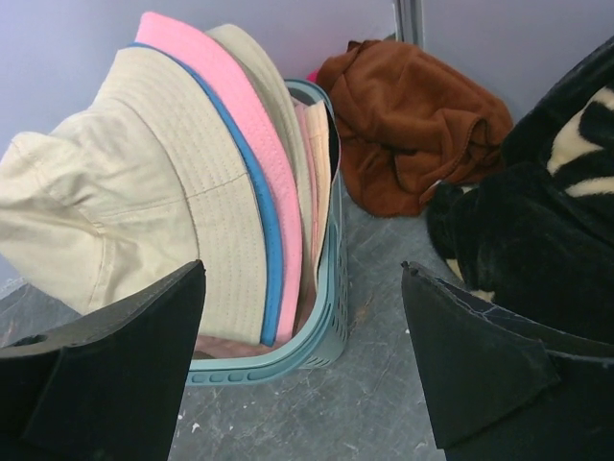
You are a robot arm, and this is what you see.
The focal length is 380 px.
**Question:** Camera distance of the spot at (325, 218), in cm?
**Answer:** Somewhere near 27.2 cm.

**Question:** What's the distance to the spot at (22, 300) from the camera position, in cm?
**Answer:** 60.8 cm, roughly.

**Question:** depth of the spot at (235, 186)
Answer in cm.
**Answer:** I'd estimate 26.1 cm.

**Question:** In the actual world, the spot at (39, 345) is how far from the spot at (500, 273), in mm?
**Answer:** Around 320 mm, point to point.

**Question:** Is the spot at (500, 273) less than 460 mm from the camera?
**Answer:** Yes.

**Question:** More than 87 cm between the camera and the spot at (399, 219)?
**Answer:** No.

